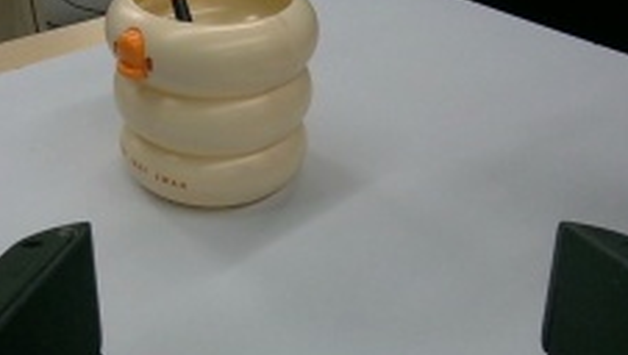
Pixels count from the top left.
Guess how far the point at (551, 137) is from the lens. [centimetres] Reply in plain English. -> In camera coordinates, the point at (551, 137) has a depth of 40.7 cm.
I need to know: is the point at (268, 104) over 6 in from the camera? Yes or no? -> Yes.
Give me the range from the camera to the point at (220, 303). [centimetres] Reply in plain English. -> The point at (220, 303) sits 25.8 cm from the camera.
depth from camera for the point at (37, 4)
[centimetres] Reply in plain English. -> Seen from the camera, the point at (37, 4) lies at a depth of 167.0 cm.
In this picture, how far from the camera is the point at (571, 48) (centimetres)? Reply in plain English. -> The point at (571, 48) has a depth from the camera of 53.2 cm.
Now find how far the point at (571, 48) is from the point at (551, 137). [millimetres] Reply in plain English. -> The straight-line distance between the point at (551, 137) and the point at (571, 48) is 163 mm.
